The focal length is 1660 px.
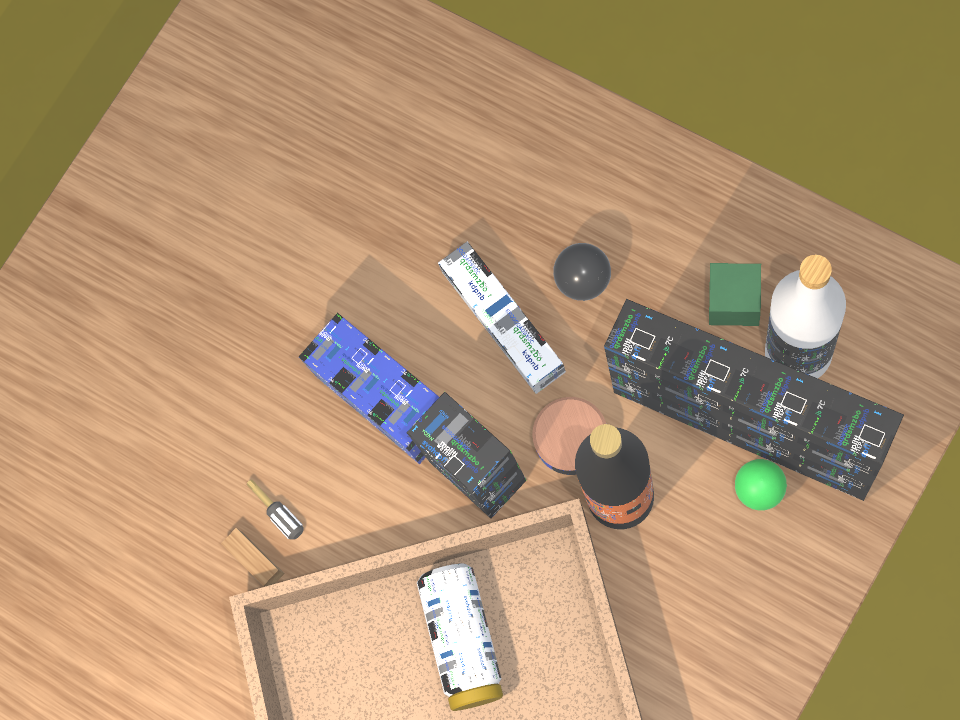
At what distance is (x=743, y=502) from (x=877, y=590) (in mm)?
904

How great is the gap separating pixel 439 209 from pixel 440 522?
38.0 cm

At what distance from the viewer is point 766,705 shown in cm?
180.0

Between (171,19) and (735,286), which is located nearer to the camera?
(735,286)

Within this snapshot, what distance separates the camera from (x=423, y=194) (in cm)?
200.5

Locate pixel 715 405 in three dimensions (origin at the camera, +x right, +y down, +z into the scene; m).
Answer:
(0.246, 0.048, 1.738)

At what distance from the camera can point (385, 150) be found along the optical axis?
2.027 metres

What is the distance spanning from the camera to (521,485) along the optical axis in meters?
1.894

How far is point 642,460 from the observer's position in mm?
1684

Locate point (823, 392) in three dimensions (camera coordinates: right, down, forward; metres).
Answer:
(0.346, 0.033, 1.673)

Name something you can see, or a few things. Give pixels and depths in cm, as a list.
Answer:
- box (502, 317): 191.1 cm

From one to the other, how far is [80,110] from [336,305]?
1.261 metres

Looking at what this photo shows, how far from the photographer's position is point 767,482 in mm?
1806

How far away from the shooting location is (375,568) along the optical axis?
1818mm

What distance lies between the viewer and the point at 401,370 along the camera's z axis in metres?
1.851

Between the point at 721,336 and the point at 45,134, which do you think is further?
the point at 45,134

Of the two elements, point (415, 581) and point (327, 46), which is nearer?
point (415, 581)

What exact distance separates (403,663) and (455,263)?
46.1 centimetres
